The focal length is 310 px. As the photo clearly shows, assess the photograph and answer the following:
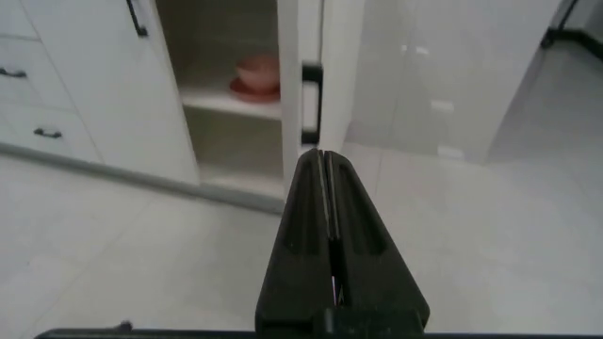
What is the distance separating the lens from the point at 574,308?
833 millimetres

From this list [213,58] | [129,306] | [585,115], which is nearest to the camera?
[129,306]

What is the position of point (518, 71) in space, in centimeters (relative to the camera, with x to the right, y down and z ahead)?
(74.6, -34.2, 105.6)

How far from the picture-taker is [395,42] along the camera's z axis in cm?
112.1

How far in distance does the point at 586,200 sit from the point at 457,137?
0.504 m

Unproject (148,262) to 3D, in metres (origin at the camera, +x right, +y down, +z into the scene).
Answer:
(-0.449, 0.270, 0.909)

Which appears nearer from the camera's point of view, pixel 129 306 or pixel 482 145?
pixel 129 306

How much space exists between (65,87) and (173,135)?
35.3 centimetres

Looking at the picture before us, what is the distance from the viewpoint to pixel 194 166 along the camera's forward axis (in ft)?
3.171

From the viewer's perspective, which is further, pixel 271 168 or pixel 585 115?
pixel 585 115

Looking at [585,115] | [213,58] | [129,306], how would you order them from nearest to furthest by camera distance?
[129,306]
[213,58]
[585,115]

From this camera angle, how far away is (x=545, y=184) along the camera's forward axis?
121.9cm

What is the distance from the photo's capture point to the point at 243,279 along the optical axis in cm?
87.2

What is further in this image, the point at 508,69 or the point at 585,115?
the point at 585,115

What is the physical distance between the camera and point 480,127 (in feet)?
4.023

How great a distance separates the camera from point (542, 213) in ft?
3.598

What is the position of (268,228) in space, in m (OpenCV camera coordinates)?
(-0.105, 0.189, 1.016)

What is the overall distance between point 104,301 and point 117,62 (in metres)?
0.630

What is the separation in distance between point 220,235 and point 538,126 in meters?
1.616

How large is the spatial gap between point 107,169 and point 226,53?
642mm

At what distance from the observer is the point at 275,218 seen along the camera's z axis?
1.039 m

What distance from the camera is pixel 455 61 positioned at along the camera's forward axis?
110.4 centimetres

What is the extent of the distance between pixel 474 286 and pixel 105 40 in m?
1.181
